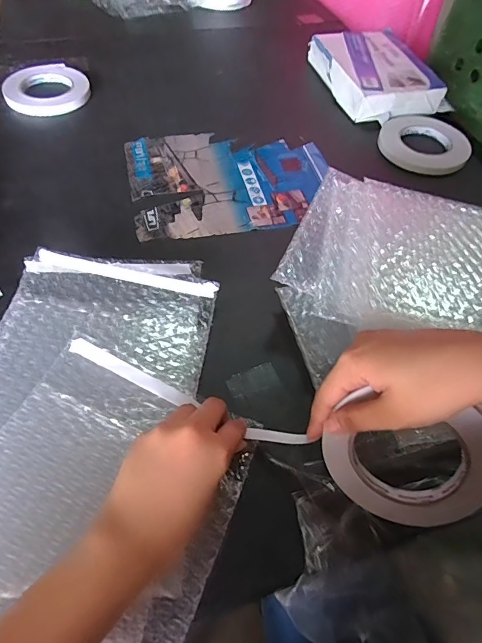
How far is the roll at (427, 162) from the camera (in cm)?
62.9
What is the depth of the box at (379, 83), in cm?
69.9
